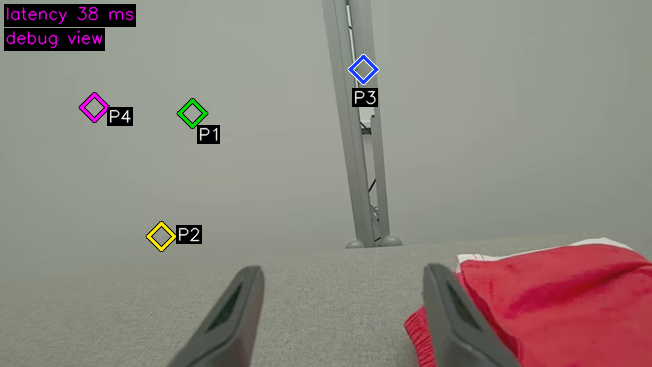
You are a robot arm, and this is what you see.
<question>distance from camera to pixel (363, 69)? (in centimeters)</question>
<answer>67.3 cm.</answer>
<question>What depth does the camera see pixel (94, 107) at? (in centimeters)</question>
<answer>74.7 cm.</answer>
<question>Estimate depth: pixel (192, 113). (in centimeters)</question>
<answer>72.7 cm.</answer>
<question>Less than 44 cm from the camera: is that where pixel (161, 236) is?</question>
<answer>No.</answer>
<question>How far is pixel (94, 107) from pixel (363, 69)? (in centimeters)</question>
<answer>49.7 cm.</answer>
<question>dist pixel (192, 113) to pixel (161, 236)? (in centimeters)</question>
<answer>27.2 cm.</answer>
